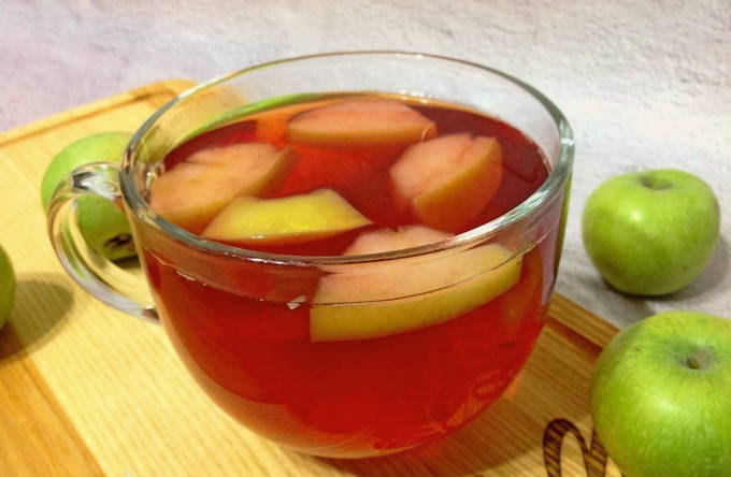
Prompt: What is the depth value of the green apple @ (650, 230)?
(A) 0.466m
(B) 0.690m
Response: (A)

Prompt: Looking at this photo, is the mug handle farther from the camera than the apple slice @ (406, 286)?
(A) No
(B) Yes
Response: (B)

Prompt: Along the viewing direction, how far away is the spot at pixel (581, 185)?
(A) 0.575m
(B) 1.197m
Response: (A)

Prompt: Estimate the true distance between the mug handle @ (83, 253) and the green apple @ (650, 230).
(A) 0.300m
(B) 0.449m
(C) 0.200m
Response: (C)

